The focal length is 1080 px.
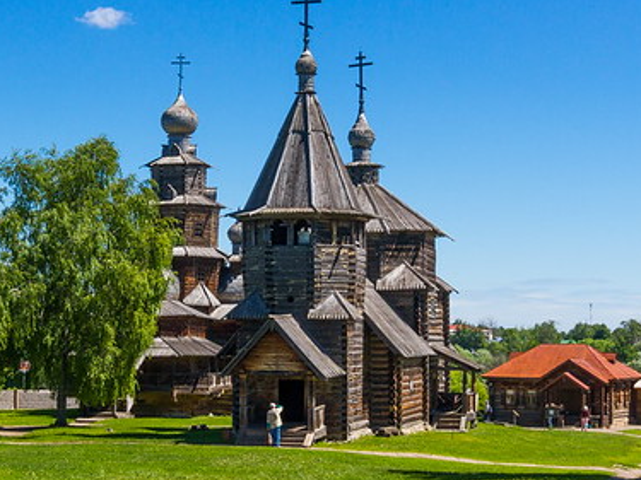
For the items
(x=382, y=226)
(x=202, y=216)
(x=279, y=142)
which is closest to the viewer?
(x=279, y=142)

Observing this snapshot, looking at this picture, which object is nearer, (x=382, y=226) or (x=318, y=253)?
(x=318, y=253)

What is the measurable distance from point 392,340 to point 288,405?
5054 mm

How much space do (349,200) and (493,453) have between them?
11.5 metres

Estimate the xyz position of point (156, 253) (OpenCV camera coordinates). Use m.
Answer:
(-7.53, 0.63, 49.42)

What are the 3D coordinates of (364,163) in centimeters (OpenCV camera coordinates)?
(258, -447, 6328)

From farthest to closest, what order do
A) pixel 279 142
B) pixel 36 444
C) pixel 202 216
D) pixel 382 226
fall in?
pixel 202 216
pixel 382 226
pixel 279 142
pixel 36 444

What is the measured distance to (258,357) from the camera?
40.7m

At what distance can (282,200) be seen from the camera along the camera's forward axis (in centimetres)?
4322

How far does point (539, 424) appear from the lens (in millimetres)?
64267

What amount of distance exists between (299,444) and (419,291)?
16.3m

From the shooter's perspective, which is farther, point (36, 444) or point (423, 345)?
point (423, 345)

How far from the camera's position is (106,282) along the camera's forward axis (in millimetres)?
46388

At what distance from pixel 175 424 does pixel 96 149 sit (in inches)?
537

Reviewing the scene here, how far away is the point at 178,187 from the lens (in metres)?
74.5

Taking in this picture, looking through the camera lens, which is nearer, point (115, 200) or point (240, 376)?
point (240, 376)

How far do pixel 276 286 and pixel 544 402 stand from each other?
92.7 feet

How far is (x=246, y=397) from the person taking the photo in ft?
135

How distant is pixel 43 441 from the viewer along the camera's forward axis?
40953 millimetres

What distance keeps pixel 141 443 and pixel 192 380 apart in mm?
21474

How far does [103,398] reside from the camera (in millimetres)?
46498

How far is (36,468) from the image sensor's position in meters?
29.4

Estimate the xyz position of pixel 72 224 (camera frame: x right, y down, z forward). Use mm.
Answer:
(-10720, -657, 46610)
